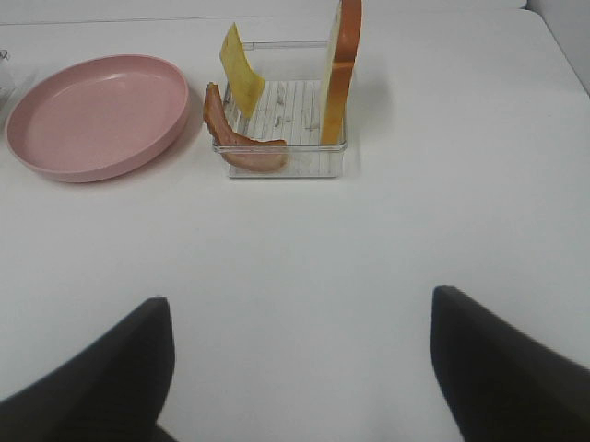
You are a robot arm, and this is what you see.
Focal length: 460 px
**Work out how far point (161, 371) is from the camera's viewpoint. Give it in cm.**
10.7 cm.

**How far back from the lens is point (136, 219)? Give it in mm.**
452 mm.

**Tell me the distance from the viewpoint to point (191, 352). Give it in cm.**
36.3 cm.

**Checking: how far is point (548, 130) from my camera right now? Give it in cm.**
50.2 cm.

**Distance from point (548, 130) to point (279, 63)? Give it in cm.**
31.5 cm.

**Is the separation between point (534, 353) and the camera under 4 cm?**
No.

